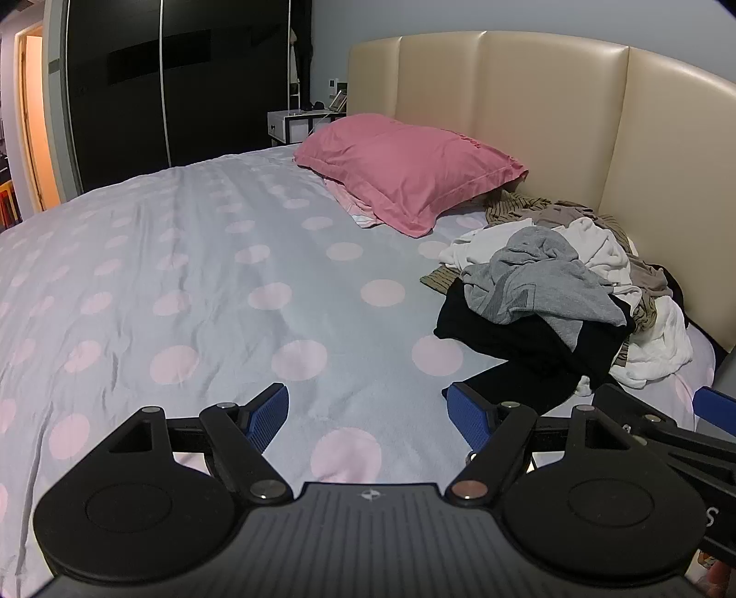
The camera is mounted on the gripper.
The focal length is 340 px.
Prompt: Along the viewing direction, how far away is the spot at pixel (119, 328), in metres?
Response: 0.457

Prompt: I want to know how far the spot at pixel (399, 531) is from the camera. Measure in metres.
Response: 0.046

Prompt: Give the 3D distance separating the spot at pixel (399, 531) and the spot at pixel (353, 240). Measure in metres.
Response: 0.705

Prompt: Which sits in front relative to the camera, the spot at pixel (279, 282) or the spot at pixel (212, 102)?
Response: spot at pixel (279, 282)

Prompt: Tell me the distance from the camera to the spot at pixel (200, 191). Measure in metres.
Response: 1.026

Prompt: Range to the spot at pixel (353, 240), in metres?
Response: 0.731

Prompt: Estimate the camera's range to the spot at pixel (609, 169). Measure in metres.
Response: 0.643

